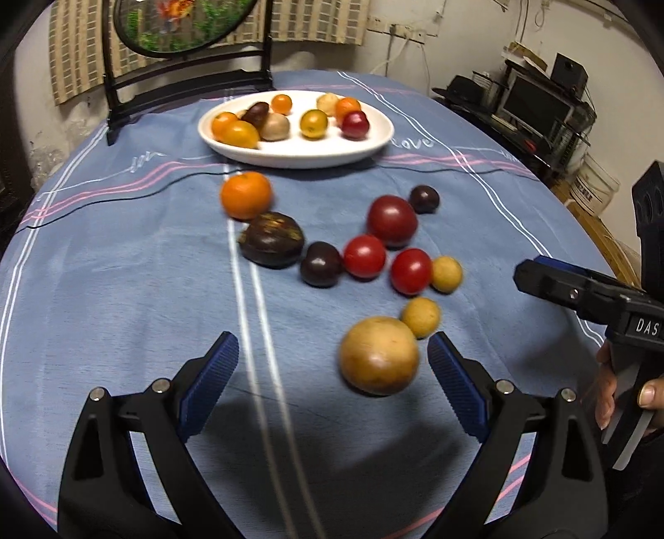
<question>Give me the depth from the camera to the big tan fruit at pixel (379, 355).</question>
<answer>0.118 m.</answer>
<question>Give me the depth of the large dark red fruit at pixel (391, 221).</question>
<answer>0.182 m.</answer>
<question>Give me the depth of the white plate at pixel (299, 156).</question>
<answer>0.214 m.</answer>
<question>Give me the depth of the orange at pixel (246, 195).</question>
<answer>0.188 m.</answer>
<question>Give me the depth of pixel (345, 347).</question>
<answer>0.126 m.</answer>
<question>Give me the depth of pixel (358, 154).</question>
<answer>0.238 m.</answer>
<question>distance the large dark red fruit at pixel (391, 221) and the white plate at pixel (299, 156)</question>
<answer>0.103 m.</answer>
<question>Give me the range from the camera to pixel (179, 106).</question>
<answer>0.390 m.</answer>
